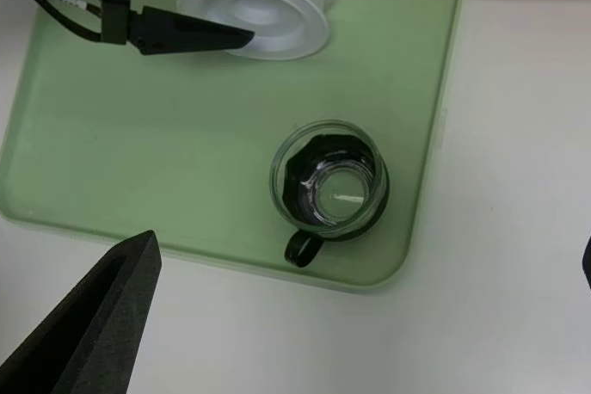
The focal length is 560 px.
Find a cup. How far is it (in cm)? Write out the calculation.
Position in the image: (330, 180)
Opposite edges: (316, 122), (341, 240)
Apparent span = √((341 − 316)² + (240 − 122)²) = 121 px
Actual span ≈ 8.1 cm
Depth = focal length × actual span ÷ apparent span = 560 × 8.1 ÷ 121 = 37.5 cm
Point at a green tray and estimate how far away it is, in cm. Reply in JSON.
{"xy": [143, 138], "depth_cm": 46.9}
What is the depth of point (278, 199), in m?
0.375
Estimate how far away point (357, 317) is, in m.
0.399
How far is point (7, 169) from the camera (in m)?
0.507
